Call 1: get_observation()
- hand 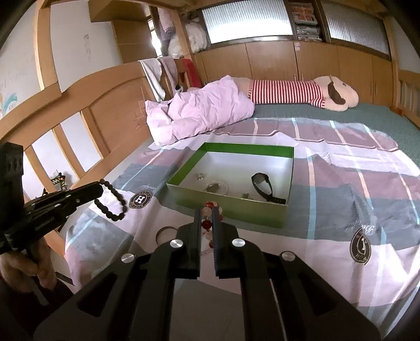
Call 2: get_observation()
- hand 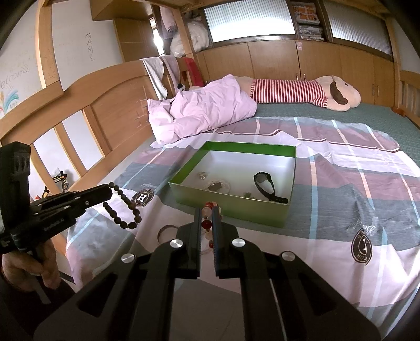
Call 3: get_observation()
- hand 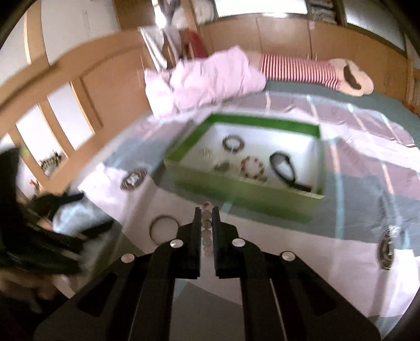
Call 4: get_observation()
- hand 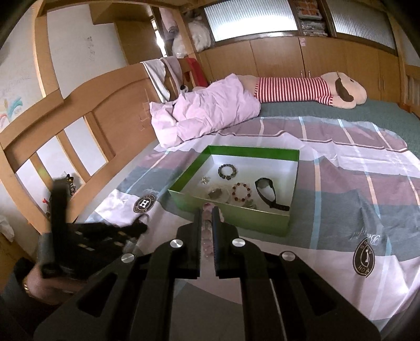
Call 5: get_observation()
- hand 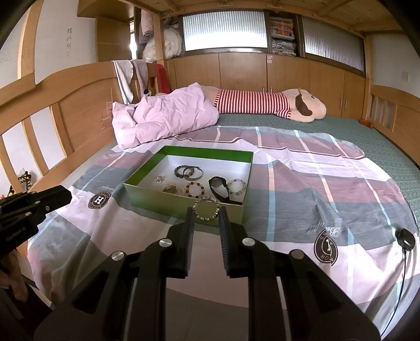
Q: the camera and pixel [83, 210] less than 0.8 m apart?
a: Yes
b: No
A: a
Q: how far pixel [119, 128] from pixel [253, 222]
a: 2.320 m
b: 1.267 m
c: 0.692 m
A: c
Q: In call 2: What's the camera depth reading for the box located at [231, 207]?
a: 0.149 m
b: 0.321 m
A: b
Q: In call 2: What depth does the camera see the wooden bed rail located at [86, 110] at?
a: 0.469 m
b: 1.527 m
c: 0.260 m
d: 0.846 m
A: a
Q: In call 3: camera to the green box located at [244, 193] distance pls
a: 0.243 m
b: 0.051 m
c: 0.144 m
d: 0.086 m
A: a
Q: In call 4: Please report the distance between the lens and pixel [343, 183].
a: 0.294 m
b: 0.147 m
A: a
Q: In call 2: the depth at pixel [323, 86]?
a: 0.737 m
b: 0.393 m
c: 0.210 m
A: a
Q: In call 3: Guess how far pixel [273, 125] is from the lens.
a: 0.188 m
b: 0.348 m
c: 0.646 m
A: b
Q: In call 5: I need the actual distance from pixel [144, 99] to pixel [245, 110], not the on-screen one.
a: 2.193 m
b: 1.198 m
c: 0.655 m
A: c
